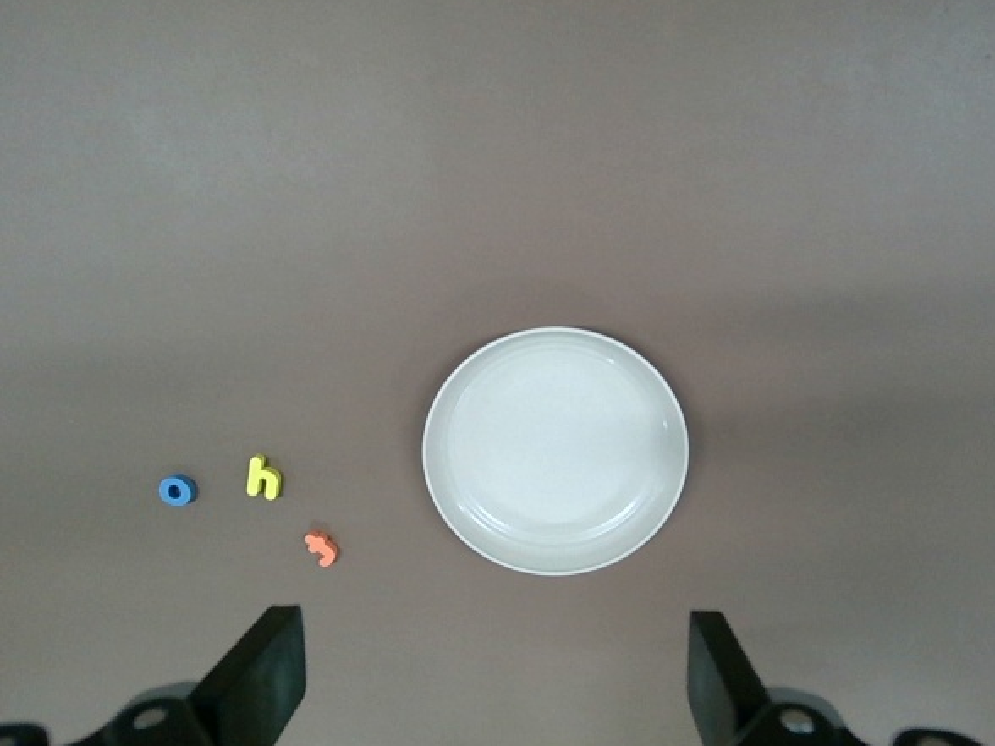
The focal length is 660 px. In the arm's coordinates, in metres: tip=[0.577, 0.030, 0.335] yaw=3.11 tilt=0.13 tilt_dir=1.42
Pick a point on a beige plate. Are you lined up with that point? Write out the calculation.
Beige plate: at (554, 452)
Where the gripper would land: (533, 357)
Error right in the image ≈ 0.015 m
Error up in the image ≈ -0.077 m
Image right, in the arm's axes = (cos(yaw), sin(yaw)) = (cos(3.11), sin(3.11)) = (-1.000, 0.032)
Image up, in the arm's axes = (-sin(yaw), cos(yaw)) = (-0.032, -1.000)
Move = error right × image right + error up × image up = 0.015 × (-1.000, 0.032) + (-0.077) × (-0.032, -1.000) = (-0.013, 0.077) m
Goal = tip + move = (0.577, 0.030) + (-0.013, 0.077) = (0.564, 0.107) m
Length of the move = √((-0.013)² + 0.077²) = 0.078 m
Lined up (within 0.02 m)? 0.078 ≥ 0.02, so no
